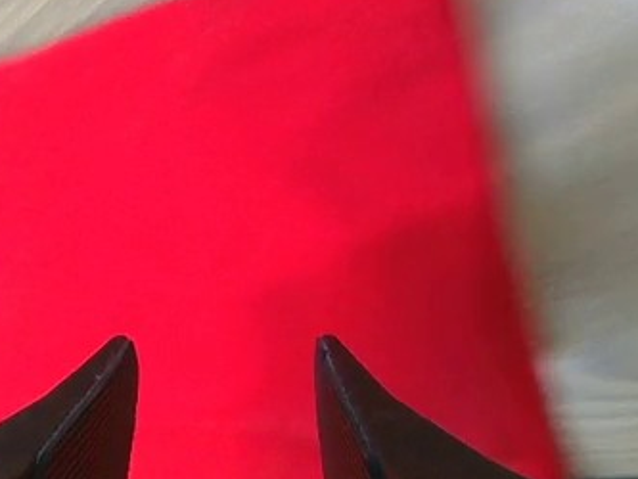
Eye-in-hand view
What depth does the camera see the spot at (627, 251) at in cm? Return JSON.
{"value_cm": 17.5}
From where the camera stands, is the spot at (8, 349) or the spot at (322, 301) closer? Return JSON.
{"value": "spot at (322, 301)"}
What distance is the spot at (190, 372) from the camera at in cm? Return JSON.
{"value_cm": 23.6}
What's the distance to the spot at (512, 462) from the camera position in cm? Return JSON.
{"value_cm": 19.9}
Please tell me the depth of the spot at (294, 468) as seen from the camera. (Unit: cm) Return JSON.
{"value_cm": 23.0}
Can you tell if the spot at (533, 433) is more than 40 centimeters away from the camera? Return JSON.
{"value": false}
